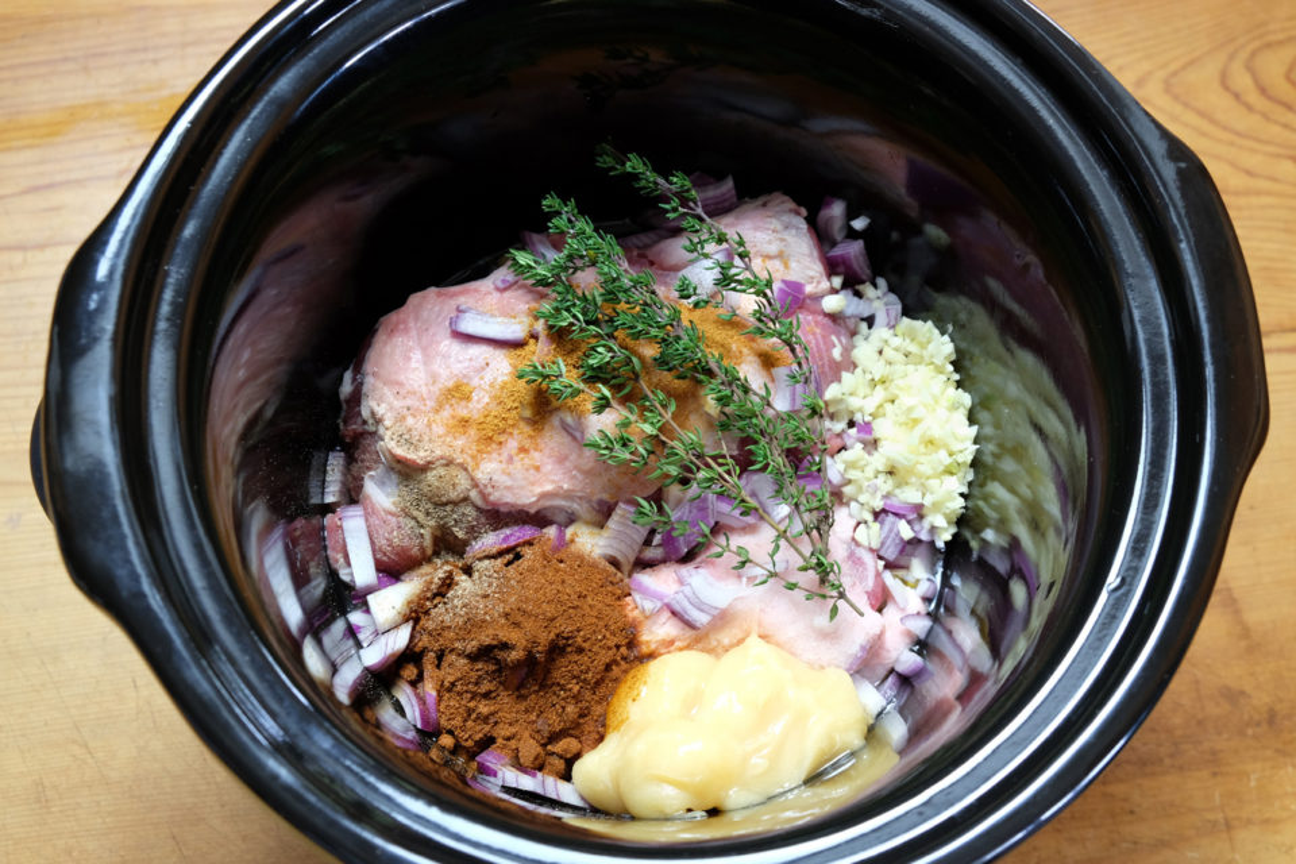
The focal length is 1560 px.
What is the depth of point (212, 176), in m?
0.301
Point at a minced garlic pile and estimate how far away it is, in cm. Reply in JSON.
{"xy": [905, 425], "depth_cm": 36.0}
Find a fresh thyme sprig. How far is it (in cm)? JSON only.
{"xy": [694, 362], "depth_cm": 33.7}
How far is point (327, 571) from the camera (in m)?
0.366
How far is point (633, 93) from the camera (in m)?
0.353
